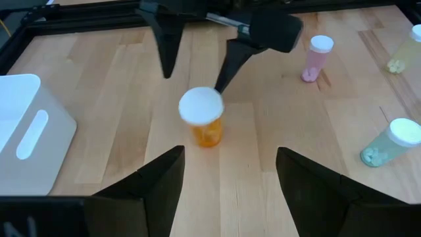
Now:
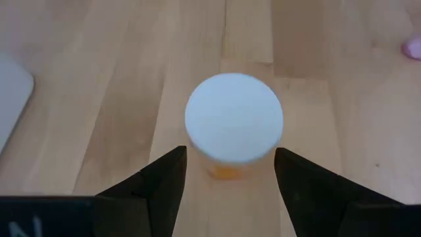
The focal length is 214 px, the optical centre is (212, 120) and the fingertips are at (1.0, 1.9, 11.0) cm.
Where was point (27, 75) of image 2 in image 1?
[72, 120]
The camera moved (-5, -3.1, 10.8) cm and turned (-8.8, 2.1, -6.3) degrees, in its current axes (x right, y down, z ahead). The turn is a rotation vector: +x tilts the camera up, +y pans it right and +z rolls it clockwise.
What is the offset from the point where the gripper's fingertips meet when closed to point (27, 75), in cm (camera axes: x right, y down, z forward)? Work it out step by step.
Match in image 1: (72, 120)
Lens distortion: small
Corrected for the turn = (72, 120) rotated by (8.8, -2.1, 6.3) degrees = (61, 70)
Parallax in x = 61 - 27 = 34 px
Pixels from centre = 61 - 212 = -151 px
Depth = (focal length * move right - pixels from centre * move ahead) / parallax = (214 * (-5) - (-151) * 10.8) / 34 = (-1070 - (-1630.8)) / 34 = 560.8 / 34 = 16.5 cm
Right of the camera: about -14.5 cm
Down from the camera: about -3.6 cm
From the fingertips = (right, down, depth) - fingertips = (-14.5, -3.6, 16.5) - (1.0, 1.9, 11.0) = (-15.5, -5.5, 5.5) cm
Would closing now pinch that exact spot? no
